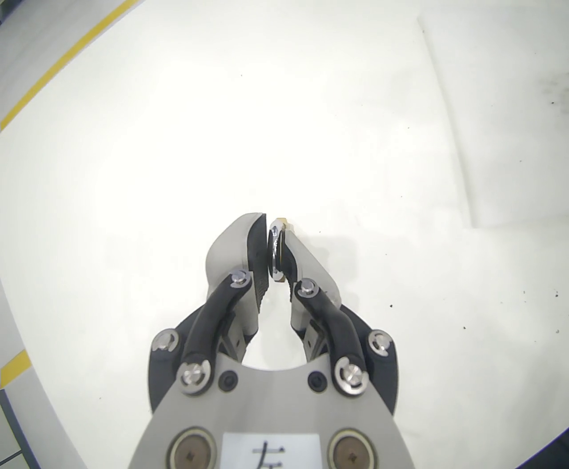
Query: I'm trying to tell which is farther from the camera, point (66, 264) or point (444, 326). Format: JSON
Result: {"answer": "point (66, 264)"}
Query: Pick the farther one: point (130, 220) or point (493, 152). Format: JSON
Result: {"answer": "point (130, 220)"}
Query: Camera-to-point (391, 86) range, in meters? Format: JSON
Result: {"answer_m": 0.18}
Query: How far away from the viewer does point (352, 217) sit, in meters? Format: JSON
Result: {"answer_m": 0.18}
